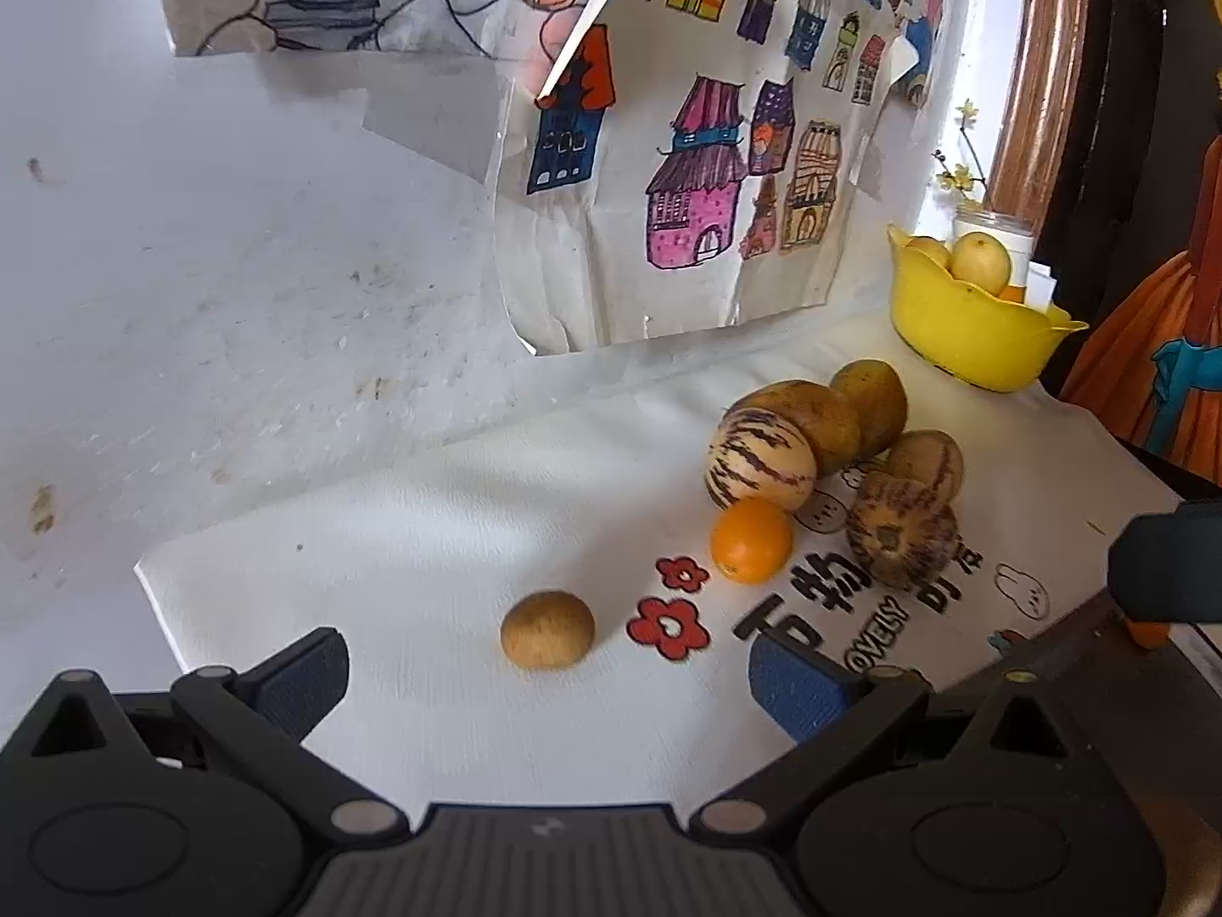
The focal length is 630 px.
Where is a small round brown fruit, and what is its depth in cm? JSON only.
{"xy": [547, 630], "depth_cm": 19.2}
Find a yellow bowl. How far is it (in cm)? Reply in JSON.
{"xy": [967, 335], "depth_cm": 44.8}
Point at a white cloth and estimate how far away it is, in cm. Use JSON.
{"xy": [417, 537], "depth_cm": 24.2}
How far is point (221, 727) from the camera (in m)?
0.07
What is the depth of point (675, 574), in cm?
25.0
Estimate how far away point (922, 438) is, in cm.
30.6
